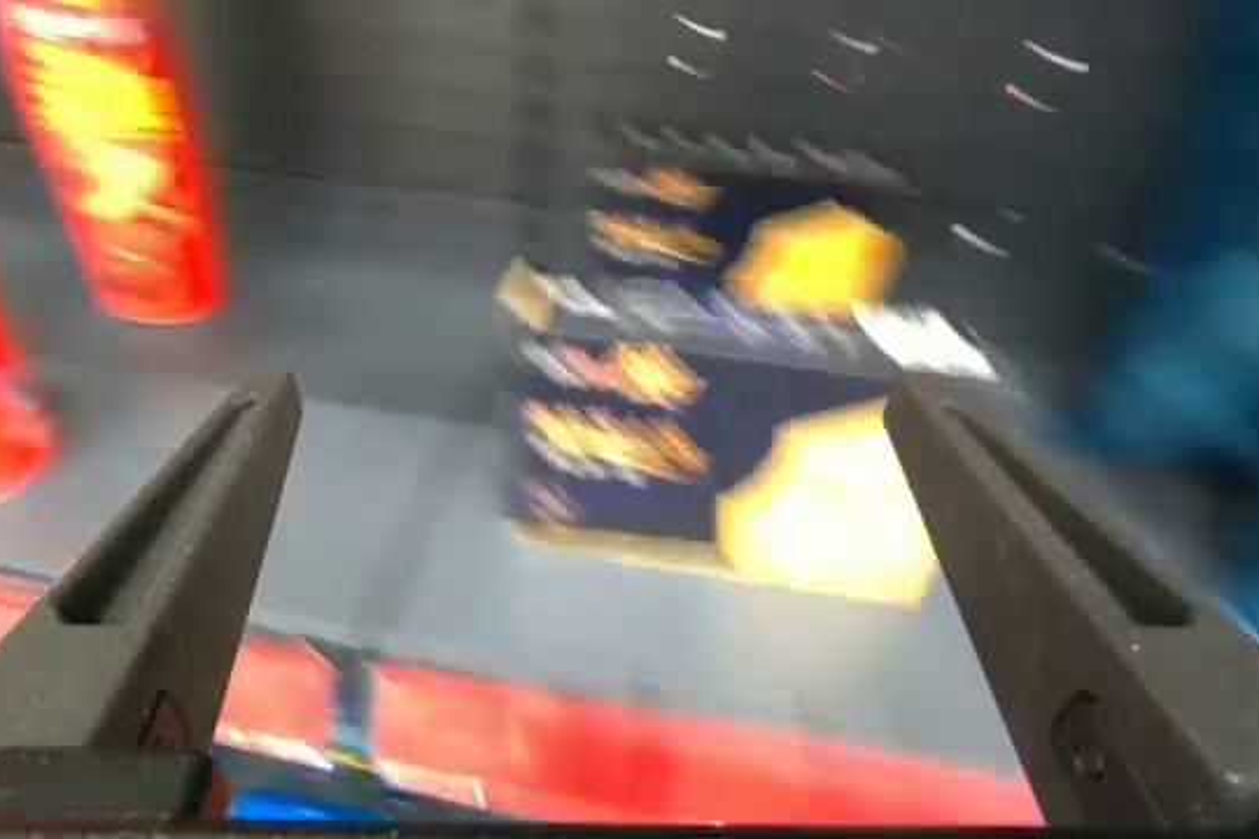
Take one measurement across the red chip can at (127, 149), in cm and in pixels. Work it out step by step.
Actual span: about 7.4 cm
Endpoints: (48, 173), (193, 130)
Span in pixels = sqrt((193 - 48)^2 + (173 - 130)^2) = 151 px
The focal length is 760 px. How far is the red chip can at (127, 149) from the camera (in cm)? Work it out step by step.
Depth = focal length * actual span / span in pixels = 760 * 7.4 / 151 = 37.2 cm
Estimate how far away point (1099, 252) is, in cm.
45.0
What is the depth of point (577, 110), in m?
0.442
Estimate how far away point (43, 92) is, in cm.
36.5
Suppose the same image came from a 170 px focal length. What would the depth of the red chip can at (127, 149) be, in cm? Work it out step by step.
Depth = focal length * actual span / span in pixels = 170 * 7.4 / 151 = 8.3 cm
